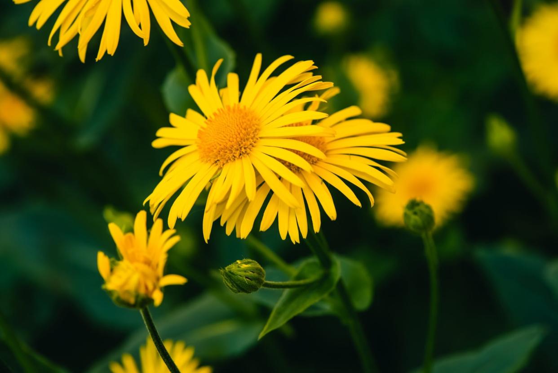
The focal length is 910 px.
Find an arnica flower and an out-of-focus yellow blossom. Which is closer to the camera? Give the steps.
Arnica flower: at (321, 174), depth ≈ 23.3 cm
Out-of-focus yellow blossom: at (426, 186), depth ≈ 43.2 cm
Comparison: 23.3 < 43.2
Answer: arnica flower
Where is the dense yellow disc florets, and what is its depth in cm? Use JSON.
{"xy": [228, 135], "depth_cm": 23.8}
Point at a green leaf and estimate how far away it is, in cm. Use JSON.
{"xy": [303, 294], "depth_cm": 24.6}
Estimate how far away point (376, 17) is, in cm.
50.2
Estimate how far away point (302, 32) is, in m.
0.521
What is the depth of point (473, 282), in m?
0.426
